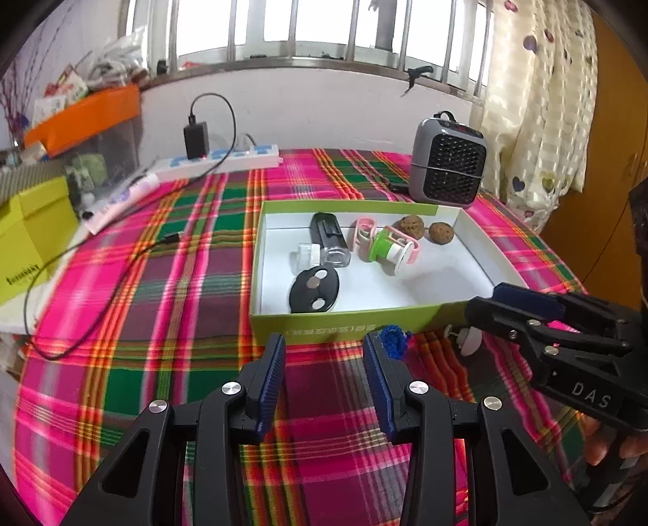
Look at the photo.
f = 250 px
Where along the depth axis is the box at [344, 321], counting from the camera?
The depth is 6.0 in.

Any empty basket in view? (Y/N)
N

